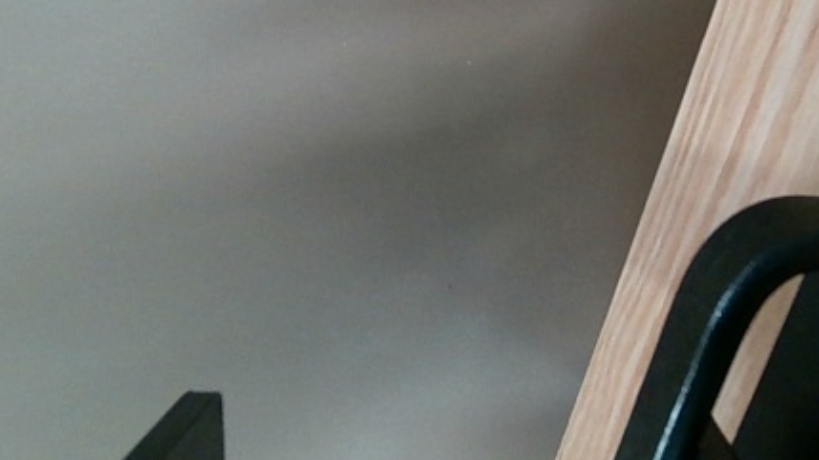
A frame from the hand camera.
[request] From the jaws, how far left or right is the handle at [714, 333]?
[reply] right: 0.048 m
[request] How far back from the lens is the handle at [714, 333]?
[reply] 0.118 m
